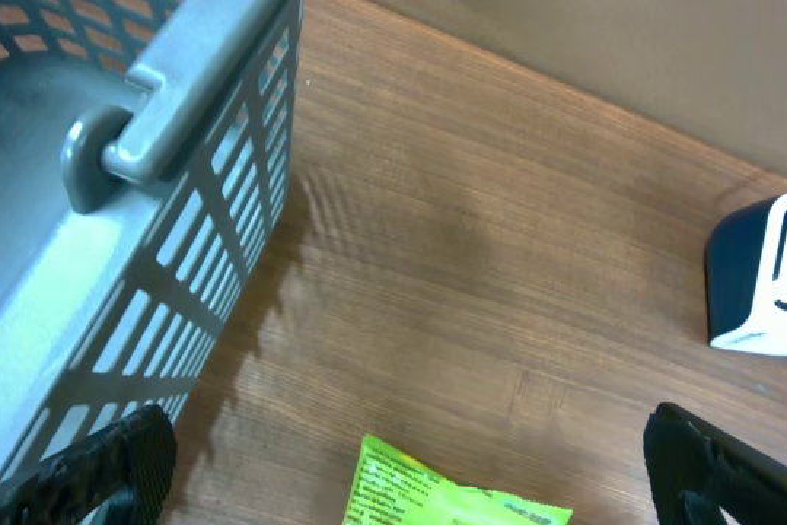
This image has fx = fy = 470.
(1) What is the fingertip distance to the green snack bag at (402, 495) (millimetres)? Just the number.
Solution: 244
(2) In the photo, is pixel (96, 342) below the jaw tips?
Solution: no
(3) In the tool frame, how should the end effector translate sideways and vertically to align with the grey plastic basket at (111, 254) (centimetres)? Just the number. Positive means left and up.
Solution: 7.7, 2.1
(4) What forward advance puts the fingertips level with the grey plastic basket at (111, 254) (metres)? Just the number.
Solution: 0.039
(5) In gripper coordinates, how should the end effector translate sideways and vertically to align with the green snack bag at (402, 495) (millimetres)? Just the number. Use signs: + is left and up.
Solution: 7, -200
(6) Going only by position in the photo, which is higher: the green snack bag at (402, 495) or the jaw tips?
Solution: the jaw tips
